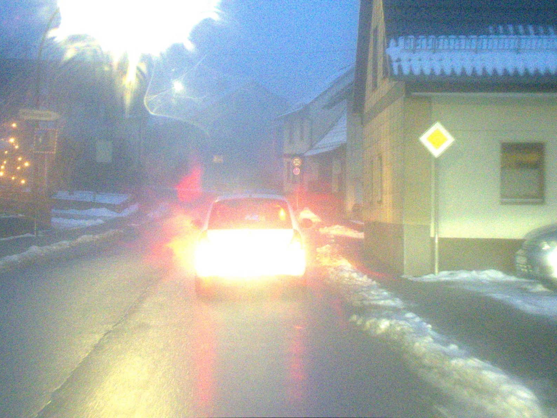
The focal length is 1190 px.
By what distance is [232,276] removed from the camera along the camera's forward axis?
52.5 ft

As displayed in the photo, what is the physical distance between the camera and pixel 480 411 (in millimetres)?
7949

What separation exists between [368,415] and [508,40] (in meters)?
12.0

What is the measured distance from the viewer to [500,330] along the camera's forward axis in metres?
12.2

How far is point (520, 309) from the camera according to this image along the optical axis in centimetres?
1377

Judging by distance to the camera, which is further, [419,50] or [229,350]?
[419,50]

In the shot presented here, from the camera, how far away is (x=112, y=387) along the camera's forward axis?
359 inches

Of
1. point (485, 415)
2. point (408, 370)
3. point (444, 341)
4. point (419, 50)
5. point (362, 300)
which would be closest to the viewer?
point (485, 415)

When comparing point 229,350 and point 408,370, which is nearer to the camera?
point 408,370

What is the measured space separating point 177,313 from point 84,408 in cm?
600

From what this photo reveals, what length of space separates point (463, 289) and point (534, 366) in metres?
7.17

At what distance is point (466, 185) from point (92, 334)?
26.4 feet

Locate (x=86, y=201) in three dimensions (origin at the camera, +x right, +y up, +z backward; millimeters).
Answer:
(-9049, 362, -56164)

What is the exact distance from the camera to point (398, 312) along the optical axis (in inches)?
530

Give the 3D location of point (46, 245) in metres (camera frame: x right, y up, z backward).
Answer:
(-5.35, -0.83, -27.51)

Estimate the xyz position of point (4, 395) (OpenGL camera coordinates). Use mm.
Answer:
(-2002, -1350, -8735)

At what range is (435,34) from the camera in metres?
19.0

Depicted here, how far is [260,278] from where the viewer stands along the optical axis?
629 inches

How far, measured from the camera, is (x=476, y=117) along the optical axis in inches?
734

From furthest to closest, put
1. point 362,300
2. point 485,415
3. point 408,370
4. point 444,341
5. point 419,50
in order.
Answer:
point 419,50
point 362,300
point 444,341
point 408,370
point 485,415

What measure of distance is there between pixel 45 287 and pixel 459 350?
8767 millimetres

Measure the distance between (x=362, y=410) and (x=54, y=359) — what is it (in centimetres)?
356

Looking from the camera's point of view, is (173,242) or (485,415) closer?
(485,415)
